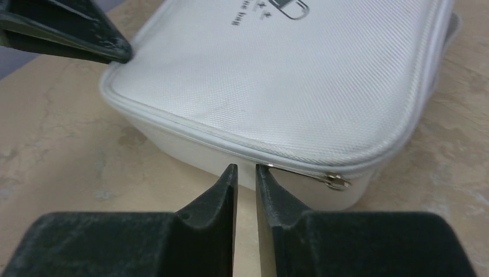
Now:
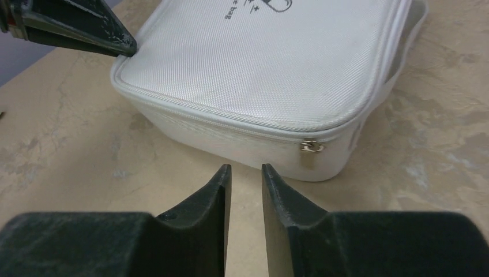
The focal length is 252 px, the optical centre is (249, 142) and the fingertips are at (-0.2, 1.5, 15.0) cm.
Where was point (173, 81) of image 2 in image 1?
[170, 94]
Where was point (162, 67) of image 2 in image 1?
[158, 78]
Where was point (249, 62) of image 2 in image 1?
[260, 77]
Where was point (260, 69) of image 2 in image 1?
[272, 85]
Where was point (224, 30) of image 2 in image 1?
[230, 38]
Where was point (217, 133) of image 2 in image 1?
[220, 157]
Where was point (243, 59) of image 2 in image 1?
[251, 72]
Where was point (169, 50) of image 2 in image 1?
[167, 58]
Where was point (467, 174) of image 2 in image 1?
out of view
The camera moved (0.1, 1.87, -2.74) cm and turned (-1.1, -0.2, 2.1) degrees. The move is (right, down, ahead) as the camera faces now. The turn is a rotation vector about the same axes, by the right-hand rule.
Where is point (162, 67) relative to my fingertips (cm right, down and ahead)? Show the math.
In image 1: (158, 78)
Lens distortion: small
With the camera's turn undone = (158, 78) rotated by (1.1, 0.2, -2.1) degrees = (156, 76)
Disparity in y = 76 - 67 = 9 px, too small to triangulate
Depth ≈ 21.2 cm
Right of the camera = (x - centre x) * depth / focal length = (162 - 249) * 21.2 / 252 = -7.3 cm
Down from the camera = (y - centre y) * depth / focal length = (67 - 142) * 21.2 / 252 = -6.3 cm
Offset = (right, down, depth) - fingertips = (-7.3, -6.3, 21.2) - (-0.2, 1.5, 15.0) = (-7.1, -7.8, 6.2) cm
Would the fingertips close on that exact spot? no
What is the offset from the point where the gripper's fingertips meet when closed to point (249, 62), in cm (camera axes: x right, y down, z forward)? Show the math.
In image 1: (260, 77)
Lens distortion: small
With the camera's turn undone = (260, 77) rotated by (1.1, 0.2, -2.1) degrees = (258, 71)
Disparity in x = 258 - 249 = 9 px, too small to triangulate
Depth ≈ 18.7 cm
Right of the camera = (x - centre x) * depth / focal length = (249 - 249) * 18.7 / 252 = 0.0 cm
Down from the camera = (y - centre y) * depth / focal length = (62 - 142) * 18.7 / 252 = -5.9 cm
Offset = (right, down, depth) - fingertips = (0.0, -5.9, 18.7) - (-0.2, 1.5, 15.0) = (0.2, -7.4, 3.7) cm
Would the fingertips close on that exact spot? no
